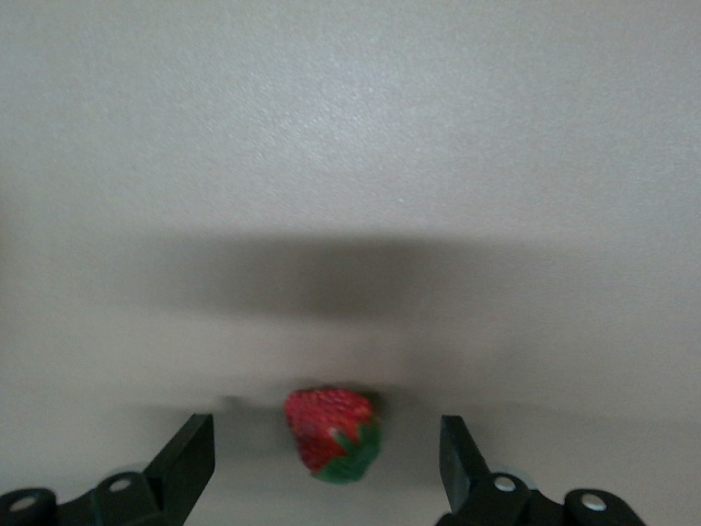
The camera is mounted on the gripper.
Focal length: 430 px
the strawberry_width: 1.2 inches
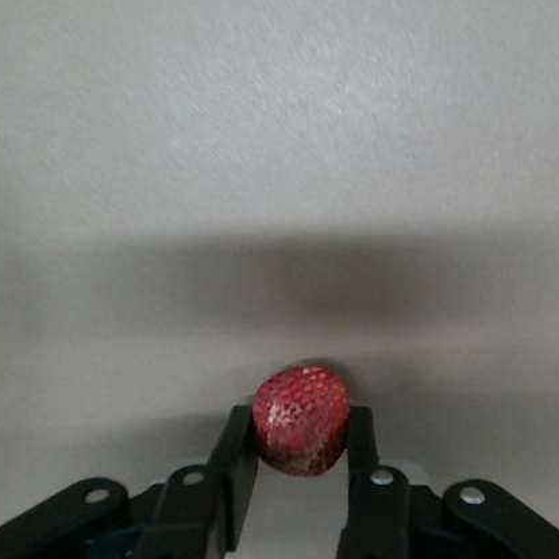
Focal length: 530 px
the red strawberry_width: 1.0 inches
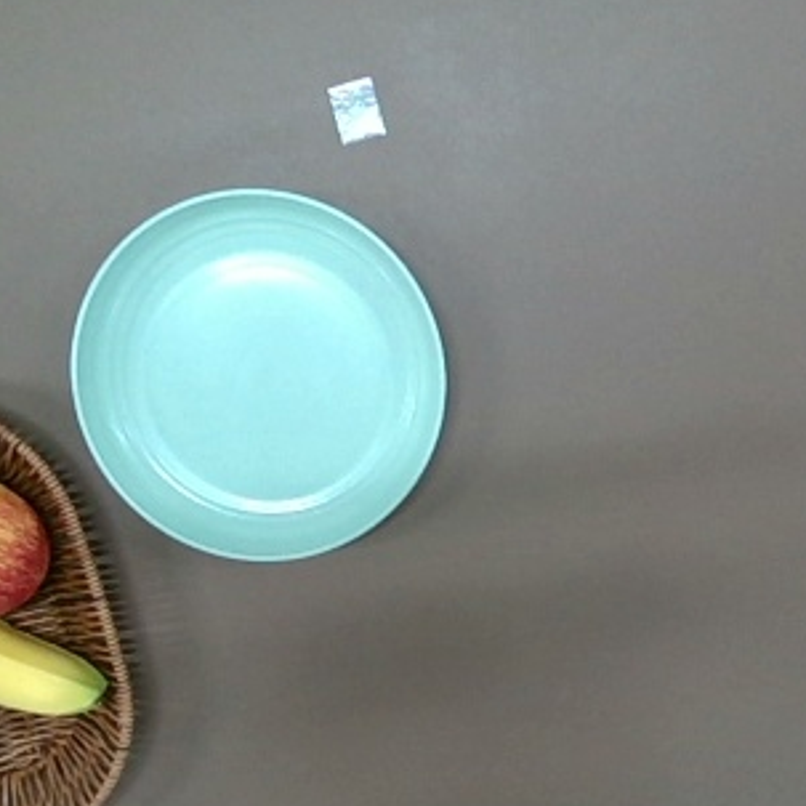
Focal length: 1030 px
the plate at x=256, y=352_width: 7.8 inches
